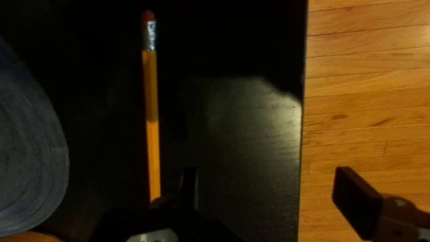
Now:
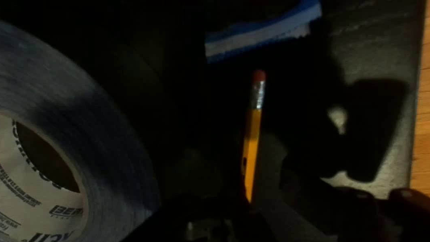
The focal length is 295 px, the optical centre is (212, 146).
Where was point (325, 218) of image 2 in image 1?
on the gripper
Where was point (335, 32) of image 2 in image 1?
out of view
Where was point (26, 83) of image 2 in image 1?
out of view
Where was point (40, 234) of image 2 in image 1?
out of view
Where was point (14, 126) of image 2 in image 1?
out of view
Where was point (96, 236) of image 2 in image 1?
[3, 177]
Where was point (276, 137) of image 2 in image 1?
[186, 80]
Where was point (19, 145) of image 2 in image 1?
out of view
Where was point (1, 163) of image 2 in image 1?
out of view
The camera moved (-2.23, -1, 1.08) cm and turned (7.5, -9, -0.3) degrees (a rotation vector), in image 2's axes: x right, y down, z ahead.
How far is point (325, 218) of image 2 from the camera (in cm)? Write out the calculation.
Match in image 1: it moves with the camera, so can't triangulate
Estimated depth: about 11.4 cm
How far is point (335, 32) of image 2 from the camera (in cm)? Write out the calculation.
Match in image 1: out of view, so can't triangulate
Estimated depth: about 13.2 cm
